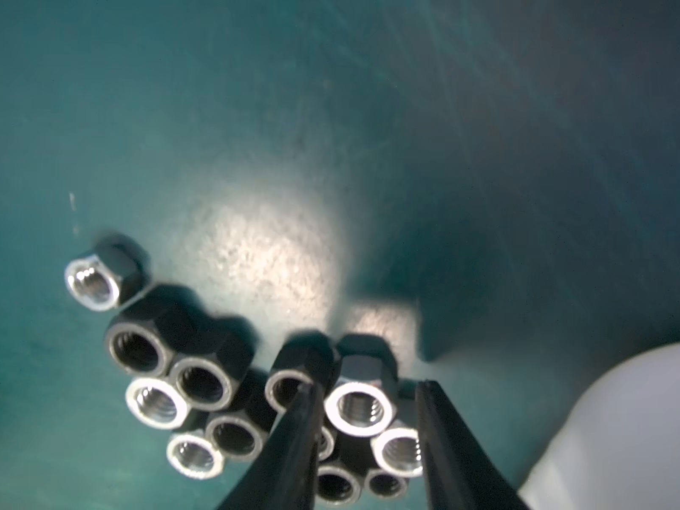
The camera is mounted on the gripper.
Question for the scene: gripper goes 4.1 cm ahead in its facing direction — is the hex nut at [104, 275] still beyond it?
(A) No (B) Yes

A

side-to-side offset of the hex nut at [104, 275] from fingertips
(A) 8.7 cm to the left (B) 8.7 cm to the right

A

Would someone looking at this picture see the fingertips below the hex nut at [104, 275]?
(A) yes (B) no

A

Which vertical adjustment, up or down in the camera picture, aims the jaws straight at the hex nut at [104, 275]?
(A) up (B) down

A

